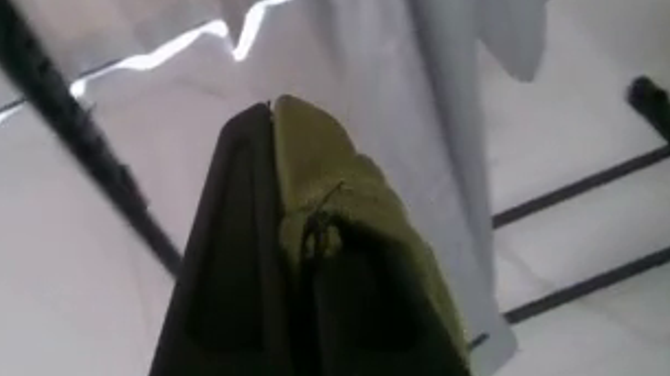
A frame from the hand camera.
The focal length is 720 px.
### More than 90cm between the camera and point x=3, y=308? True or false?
true

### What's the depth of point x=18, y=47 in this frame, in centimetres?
Its depth is about 47.8cm.

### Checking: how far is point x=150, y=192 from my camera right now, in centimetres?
127.5cm.

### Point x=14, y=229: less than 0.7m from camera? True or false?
false

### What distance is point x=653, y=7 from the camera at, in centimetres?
Depth: 133.6cm.

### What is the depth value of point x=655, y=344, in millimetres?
Roughly 1026mm from the viewpoint.

